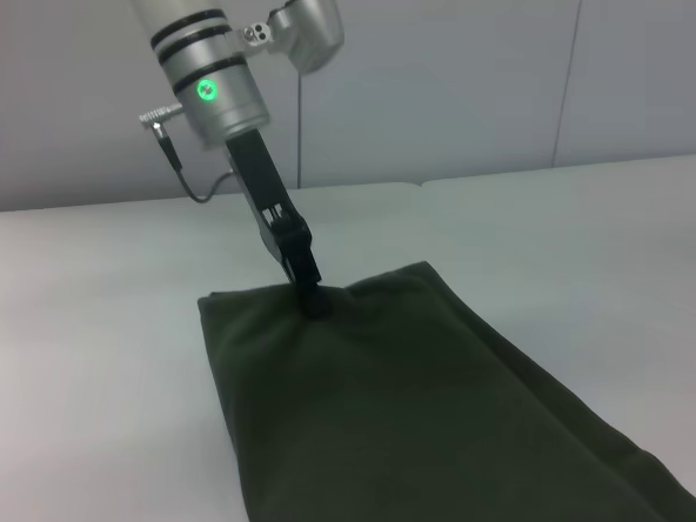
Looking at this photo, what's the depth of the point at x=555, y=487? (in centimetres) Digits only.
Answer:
42.2
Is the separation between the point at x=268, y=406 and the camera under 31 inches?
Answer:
yes
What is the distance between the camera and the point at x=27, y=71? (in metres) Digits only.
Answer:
0.789
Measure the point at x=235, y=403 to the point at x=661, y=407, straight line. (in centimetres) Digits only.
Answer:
29.7
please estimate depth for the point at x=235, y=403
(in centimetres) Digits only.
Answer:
48.3
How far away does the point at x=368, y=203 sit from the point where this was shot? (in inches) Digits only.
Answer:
34.6
